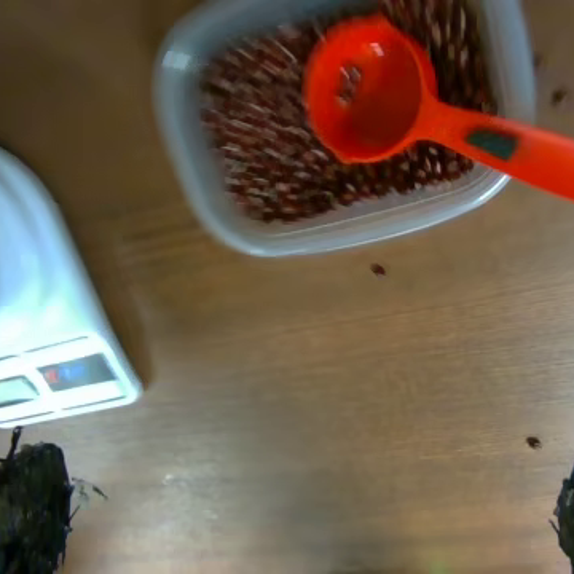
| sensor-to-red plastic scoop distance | 24.1 cm |
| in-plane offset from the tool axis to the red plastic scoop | right: 2.4 cm, up: 4.7 cm |
